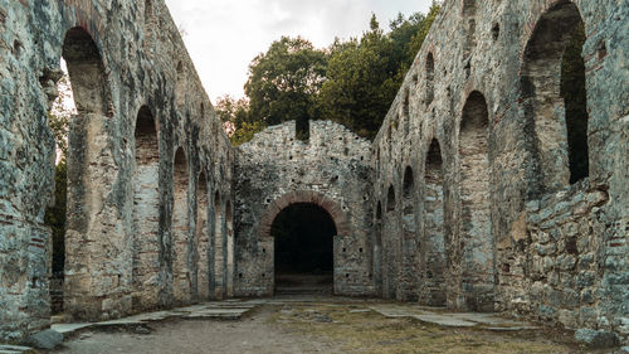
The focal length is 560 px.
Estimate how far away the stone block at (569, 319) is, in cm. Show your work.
Edge pixels: (568, 309), (568, 329)
Actual span ≈ 18.7 cm
Span in pixels = 329 - 309 = 20 px
Depth = focal length * actual span / span in pixels = 560 * 18.7 / 20 = 523.6 cm
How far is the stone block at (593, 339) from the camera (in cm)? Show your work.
Edge pixels: (574, 336), (617, 340)
Actual span ≈ 34.3 cm
Span in pixels = sqrt((617 - 574)^2 + (340 - 336)^2) = 43 px
Depth = focal length * actual span / span in pixels = 560 * 34.3 / 43 = 446.7 cm
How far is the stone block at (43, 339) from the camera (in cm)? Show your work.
Edge pixels: (27, 339), (63, 339)
Actual span ≈ 28.3 cm
Span in pixels = 63 - 27 = 36 px
Depth = focal length * actual span / span in pixels = 560 * 28.3 / 36 = 440.2 cm
